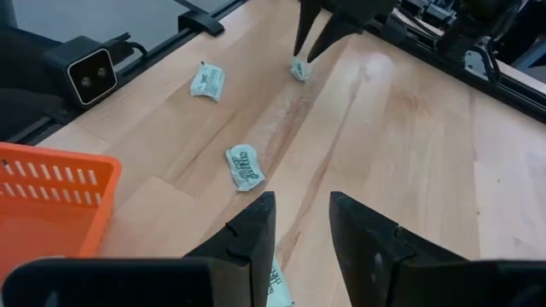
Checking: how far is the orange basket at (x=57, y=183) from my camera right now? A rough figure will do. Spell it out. seven inches
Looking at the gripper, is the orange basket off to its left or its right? left
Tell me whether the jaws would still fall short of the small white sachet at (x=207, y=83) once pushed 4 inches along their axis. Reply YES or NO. YES
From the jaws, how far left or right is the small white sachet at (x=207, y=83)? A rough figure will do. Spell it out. left by three inches
